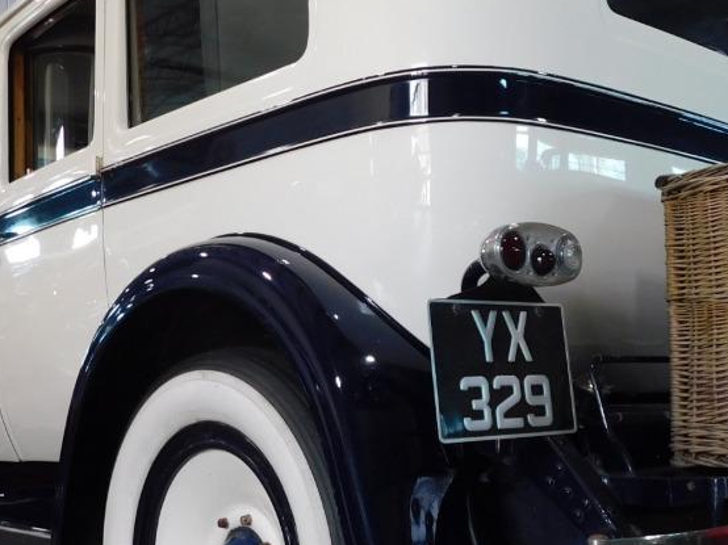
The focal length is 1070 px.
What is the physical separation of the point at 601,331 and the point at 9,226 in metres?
1.97

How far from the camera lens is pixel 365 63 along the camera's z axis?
2.21m

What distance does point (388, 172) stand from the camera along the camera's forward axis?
214 cm

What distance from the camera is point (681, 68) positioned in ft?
8.69

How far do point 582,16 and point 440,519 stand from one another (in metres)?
1.15

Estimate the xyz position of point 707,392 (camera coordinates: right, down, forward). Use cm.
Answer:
(67, 23, 208)

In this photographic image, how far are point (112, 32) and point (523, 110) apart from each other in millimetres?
1297

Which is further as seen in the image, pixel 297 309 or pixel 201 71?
pixel 201 71

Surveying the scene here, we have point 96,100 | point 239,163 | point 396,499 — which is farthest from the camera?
point 96,100

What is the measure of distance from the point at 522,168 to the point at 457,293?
30cm

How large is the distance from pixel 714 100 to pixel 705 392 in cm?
101

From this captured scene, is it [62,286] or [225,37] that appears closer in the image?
[225,37]

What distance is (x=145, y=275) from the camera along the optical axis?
2431 millimetres

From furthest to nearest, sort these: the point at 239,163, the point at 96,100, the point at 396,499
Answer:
the point at 96,100
the point at 239,163
the point at 396,499

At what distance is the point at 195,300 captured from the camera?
8.21 feet

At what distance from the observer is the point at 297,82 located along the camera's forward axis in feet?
7.70

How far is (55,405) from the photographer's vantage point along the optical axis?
3.18m

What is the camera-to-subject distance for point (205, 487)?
2.38 m

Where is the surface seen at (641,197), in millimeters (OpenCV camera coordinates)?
(643, -173, 2453)

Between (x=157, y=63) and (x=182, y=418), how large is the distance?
996 millimetres

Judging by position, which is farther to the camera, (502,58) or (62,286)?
(62,286)

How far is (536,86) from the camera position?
2.23m

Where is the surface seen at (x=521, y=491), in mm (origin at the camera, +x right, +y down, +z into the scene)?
(290, 404, 1970)
